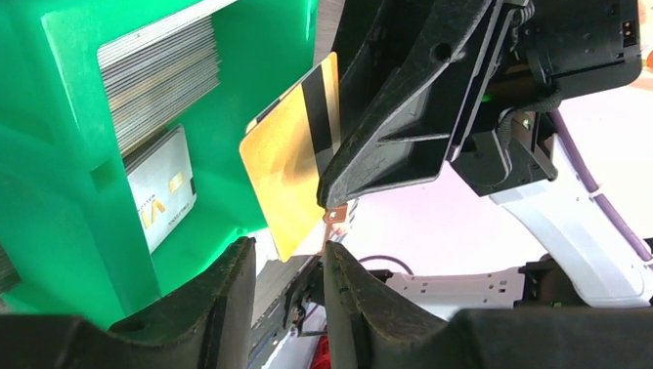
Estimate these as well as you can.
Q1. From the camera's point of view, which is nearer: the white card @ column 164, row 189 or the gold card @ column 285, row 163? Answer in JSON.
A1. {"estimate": "gold card"}

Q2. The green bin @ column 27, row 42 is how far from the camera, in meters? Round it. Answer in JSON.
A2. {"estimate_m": 0.06}

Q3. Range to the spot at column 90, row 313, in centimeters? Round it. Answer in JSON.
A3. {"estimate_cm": 14}

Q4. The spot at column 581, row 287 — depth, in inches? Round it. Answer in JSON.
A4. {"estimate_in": 16}

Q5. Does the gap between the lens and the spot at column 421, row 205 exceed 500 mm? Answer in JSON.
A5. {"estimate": true}

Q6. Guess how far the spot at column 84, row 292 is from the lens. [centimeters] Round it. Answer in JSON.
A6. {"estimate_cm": 13}

